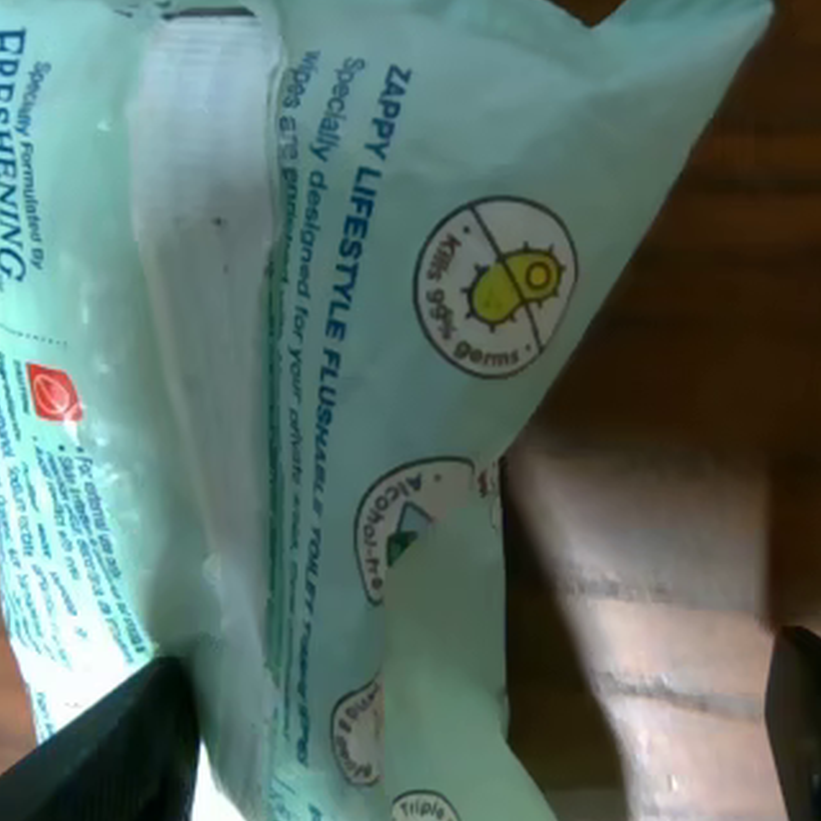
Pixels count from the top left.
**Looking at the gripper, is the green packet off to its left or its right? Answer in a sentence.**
Aligning the TCP with the green packet requires a shift to the left.

